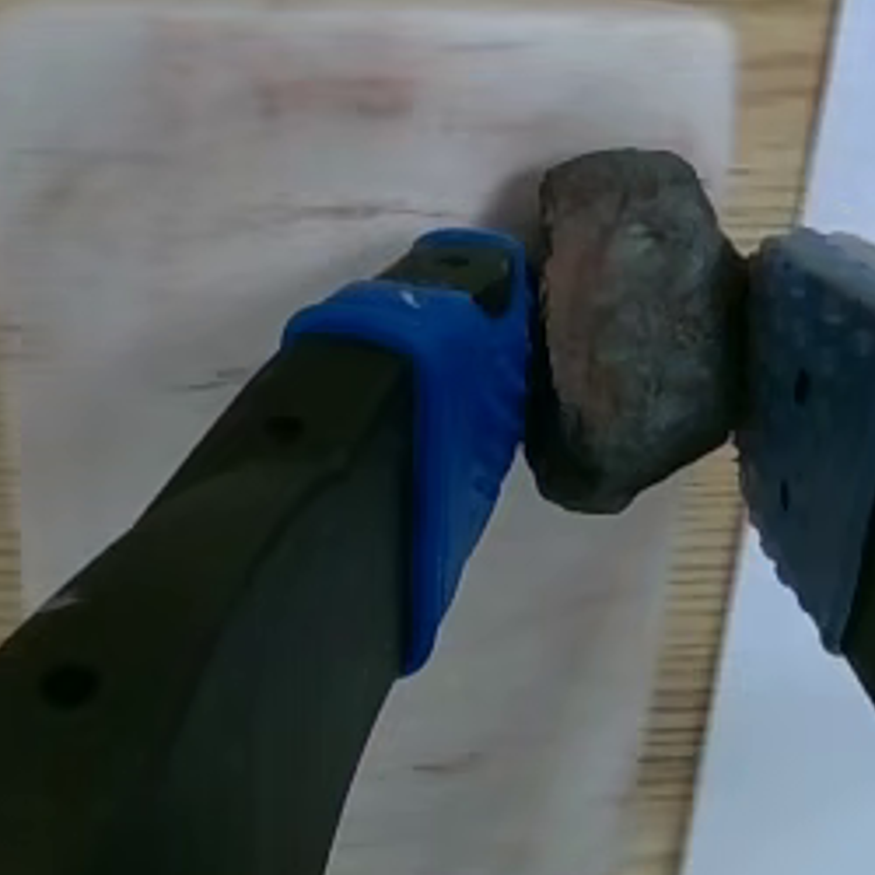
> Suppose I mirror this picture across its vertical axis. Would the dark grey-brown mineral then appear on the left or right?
left
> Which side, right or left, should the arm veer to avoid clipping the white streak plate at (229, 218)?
right
